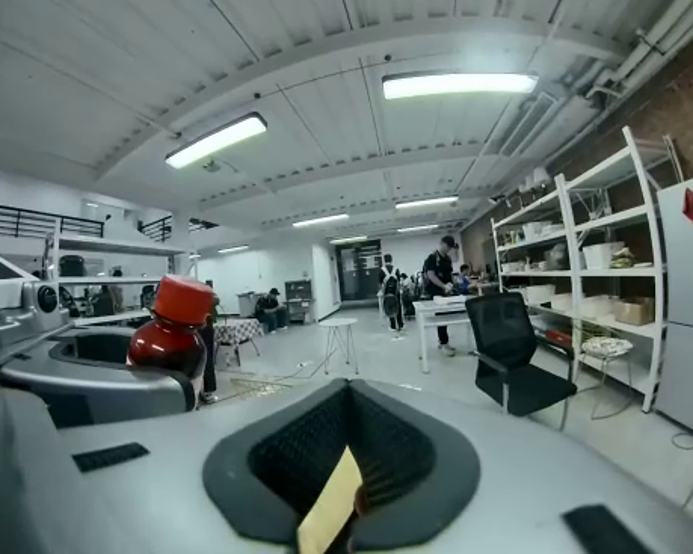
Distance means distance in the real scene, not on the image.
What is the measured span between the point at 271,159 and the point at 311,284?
285.6 cm

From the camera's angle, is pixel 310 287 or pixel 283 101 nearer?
pixel 283 101

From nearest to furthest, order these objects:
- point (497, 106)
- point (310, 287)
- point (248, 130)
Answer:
point (248, 130) → point (497, 106) → point (310, 287)

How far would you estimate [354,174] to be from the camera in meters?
3.18

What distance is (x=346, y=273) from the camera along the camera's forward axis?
5.27 metres

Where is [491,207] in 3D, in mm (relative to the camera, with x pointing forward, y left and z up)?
(4390, -3199, 1515)

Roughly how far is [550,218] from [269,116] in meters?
3.88

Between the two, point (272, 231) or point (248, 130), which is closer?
point (248, 130)

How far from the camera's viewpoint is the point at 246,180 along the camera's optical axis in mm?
3376

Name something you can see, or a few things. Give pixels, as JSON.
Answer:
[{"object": "bottle", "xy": [168, 326]}]

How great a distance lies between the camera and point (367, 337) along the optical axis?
14.679 ft

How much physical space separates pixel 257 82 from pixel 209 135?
2.201 feet

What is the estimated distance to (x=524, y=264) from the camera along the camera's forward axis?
2.85 meters

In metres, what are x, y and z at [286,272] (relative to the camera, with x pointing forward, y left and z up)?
(5.108, 1.384, 0.102)

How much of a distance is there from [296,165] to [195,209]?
221.5 centimetres

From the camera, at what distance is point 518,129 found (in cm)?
192.8

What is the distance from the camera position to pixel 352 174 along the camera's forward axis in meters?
3.19

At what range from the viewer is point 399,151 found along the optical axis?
2.98 meters
